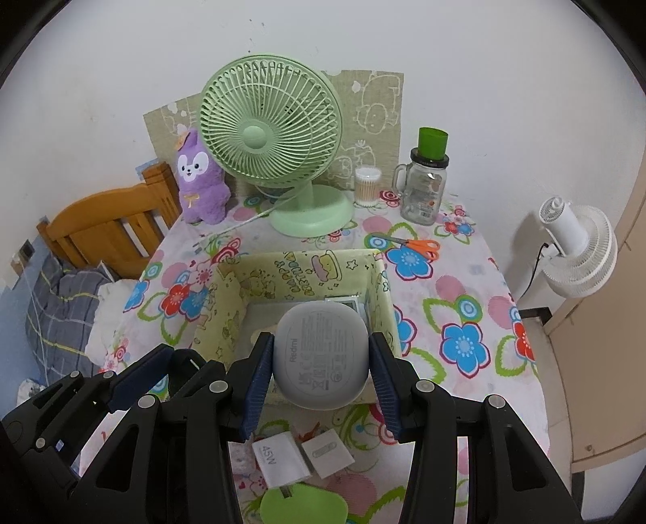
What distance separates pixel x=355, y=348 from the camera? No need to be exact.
10 cm
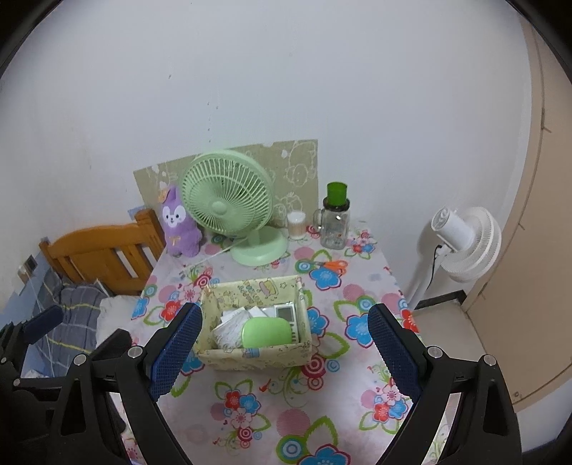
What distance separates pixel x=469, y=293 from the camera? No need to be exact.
102 cm
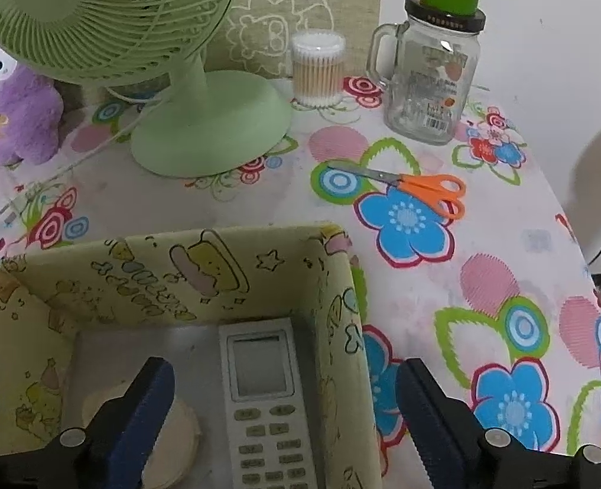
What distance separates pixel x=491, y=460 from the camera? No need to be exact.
6 cm
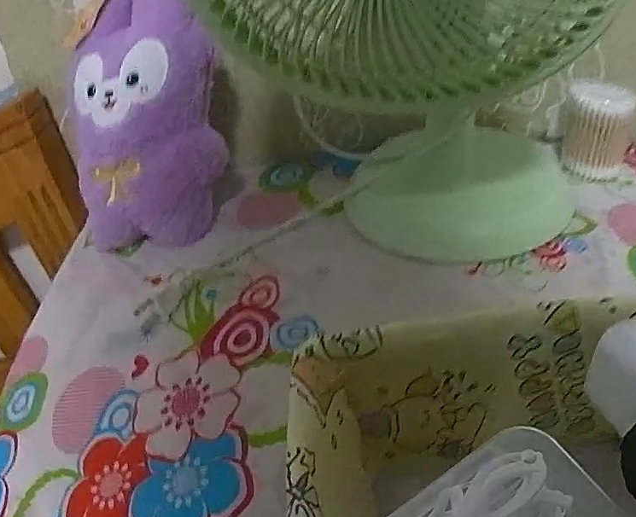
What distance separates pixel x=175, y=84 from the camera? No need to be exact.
37 cm
